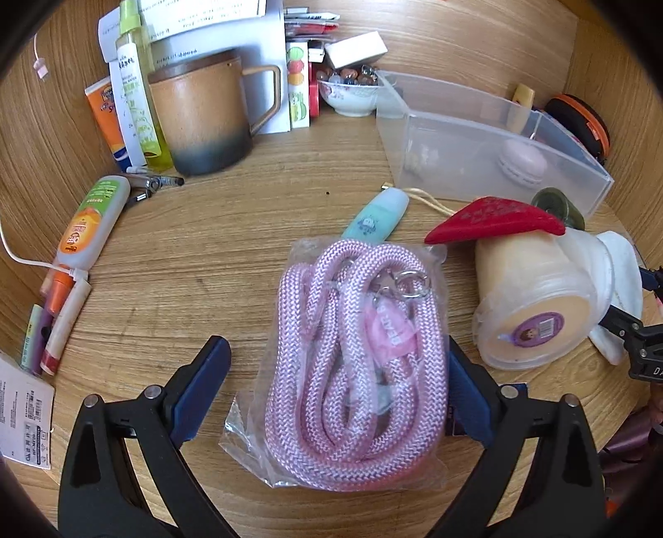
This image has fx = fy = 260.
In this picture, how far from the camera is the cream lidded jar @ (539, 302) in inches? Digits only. 2.9
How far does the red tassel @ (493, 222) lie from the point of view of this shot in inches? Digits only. 4.2
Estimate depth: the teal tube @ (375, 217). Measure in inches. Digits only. 6.2
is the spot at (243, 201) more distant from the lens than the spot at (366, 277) yes
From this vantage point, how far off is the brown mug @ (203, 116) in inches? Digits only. 6.5
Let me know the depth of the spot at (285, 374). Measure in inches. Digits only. 3.7
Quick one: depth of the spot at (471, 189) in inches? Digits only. 7.2
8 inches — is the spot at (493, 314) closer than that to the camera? yes
